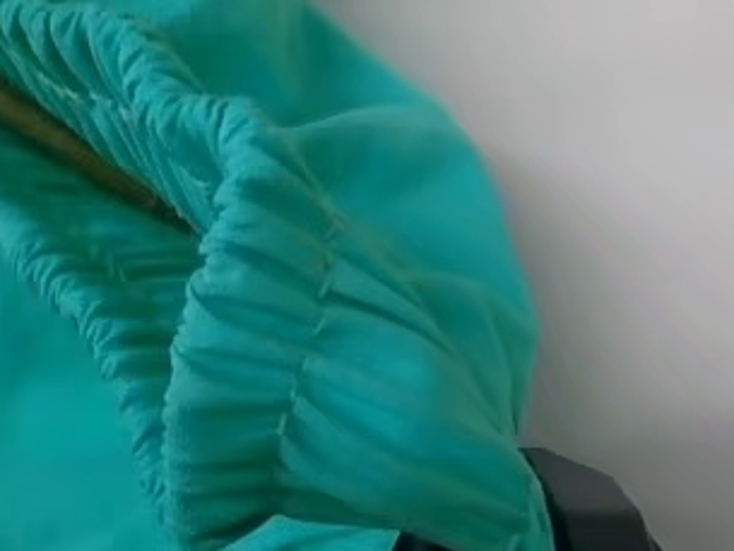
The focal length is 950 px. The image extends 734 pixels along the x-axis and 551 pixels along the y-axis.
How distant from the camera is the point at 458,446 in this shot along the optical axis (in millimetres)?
66

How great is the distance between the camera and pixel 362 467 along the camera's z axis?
0.065 m

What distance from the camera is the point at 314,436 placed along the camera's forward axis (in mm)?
65

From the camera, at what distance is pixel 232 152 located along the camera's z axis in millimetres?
74

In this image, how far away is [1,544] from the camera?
0.407 feet

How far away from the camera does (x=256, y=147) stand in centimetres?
7.3

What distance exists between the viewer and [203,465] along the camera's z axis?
2.57 inches

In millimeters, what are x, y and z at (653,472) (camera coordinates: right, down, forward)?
(51, 35, 164)

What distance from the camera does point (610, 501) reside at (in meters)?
0.070

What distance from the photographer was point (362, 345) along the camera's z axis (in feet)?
0.221
